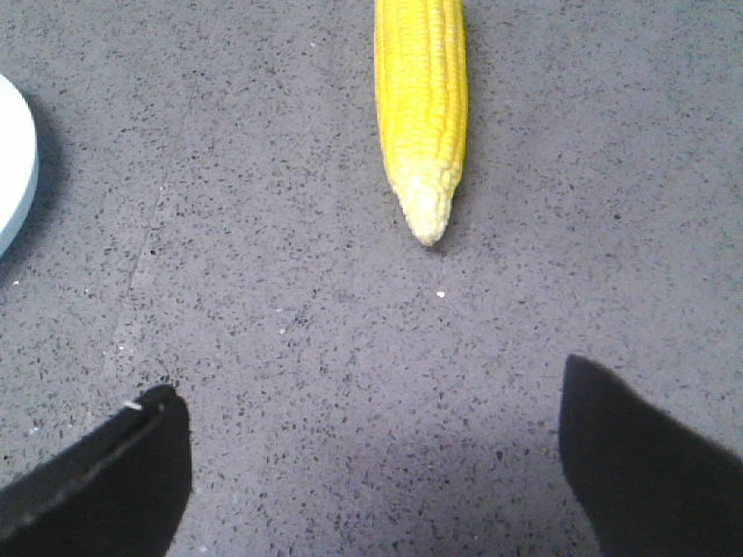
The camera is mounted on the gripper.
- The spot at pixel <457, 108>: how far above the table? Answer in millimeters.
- Its height is 37 millimetres.
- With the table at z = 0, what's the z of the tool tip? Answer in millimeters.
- I'd estimate 128 millimetres.
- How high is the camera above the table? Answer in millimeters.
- The camera is at 245 millimetres.
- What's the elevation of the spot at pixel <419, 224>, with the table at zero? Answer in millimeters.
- It's 24 millimetres up.
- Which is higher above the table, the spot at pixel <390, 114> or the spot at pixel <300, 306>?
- It's the spot at pixel <390, 114>.
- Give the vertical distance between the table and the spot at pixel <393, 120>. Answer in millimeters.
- Its height is 36 millimetres.
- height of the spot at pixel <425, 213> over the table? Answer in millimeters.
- It's 28 millimetres up.
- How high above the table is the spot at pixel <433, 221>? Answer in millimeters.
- Its height is 26 millimetres.
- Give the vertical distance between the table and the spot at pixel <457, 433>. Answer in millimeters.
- It's 0 millimetres up.
